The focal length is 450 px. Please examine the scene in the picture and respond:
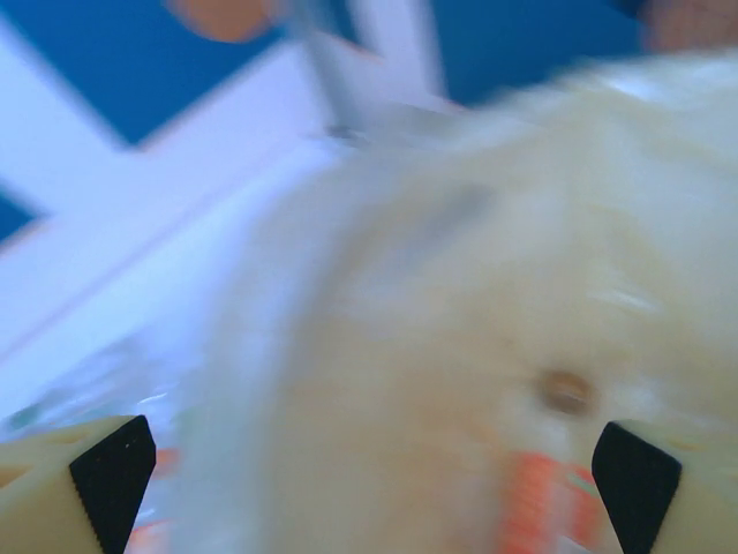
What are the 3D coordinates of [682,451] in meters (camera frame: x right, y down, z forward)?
(0.053, 0.029, 0.076)

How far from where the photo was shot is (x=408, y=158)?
1.899 ft

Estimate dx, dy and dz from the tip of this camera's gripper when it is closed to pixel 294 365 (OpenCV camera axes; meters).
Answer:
(-0.077, 0.059, 0.385)

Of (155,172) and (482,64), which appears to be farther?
(155,172)

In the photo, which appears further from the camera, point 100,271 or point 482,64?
point 100,271

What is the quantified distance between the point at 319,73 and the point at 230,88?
124 millimetres

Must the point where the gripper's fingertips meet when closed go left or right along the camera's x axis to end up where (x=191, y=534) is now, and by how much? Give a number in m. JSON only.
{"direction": "left", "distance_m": 0.156}

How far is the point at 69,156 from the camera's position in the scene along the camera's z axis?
1.698ft

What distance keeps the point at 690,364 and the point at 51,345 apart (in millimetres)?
712

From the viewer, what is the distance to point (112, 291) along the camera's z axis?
63.0 cm

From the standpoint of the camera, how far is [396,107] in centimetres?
54.1

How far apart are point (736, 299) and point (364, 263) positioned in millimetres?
347

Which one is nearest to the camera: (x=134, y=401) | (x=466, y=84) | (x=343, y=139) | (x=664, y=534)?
(x=664, y=534)

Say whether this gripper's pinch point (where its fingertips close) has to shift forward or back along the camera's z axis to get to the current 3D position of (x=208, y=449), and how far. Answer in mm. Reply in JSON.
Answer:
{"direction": "forward", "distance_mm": 309}

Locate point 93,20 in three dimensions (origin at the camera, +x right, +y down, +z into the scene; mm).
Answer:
(-277, -260, 455)

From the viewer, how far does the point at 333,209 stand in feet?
1.919

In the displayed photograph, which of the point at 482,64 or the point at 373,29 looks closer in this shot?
the point at 482,64

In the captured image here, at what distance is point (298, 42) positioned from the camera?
1.917 feet

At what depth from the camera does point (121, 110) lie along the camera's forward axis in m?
0.520

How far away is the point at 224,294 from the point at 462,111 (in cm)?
35.2

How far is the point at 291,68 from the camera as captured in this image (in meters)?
0.608

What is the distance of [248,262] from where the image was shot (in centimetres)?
58.2

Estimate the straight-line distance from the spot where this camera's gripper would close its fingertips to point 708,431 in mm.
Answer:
260

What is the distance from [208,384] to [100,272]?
0.865 feet

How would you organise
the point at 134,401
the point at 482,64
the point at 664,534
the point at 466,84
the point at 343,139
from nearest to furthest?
the point at 664,534
the point at 482,64
the point at 466,84
the point at 134,401
the point at 343,139

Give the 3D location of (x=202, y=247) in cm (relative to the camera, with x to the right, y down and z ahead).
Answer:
(-22.6, -4.1, 62.2)

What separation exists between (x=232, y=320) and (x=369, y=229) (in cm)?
19.7
